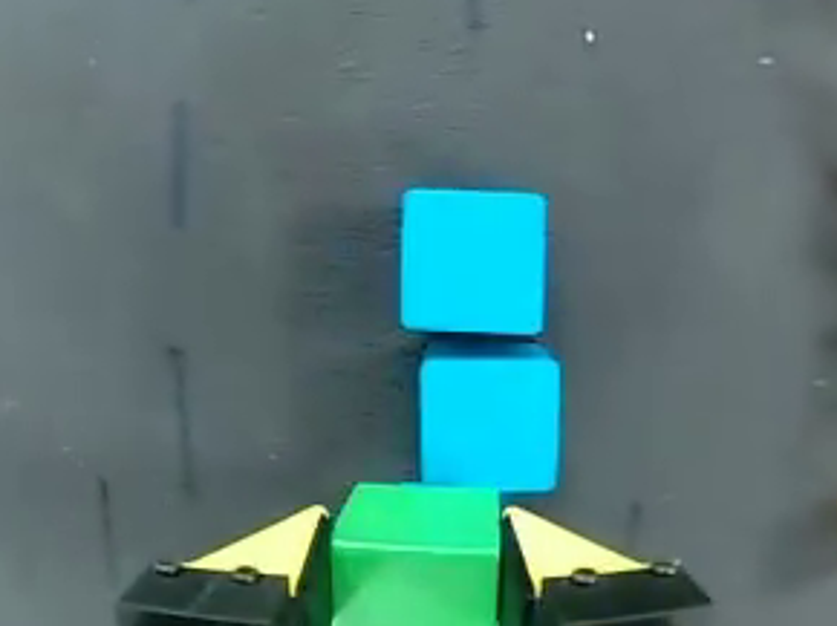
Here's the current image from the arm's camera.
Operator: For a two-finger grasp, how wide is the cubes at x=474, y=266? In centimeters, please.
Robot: 3.1
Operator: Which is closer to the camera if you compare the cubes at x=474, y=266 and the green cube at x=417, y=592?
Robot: green cube
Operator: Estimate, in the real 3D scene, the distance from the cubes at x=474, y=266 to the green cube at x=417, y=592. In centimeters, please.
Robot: 6.6
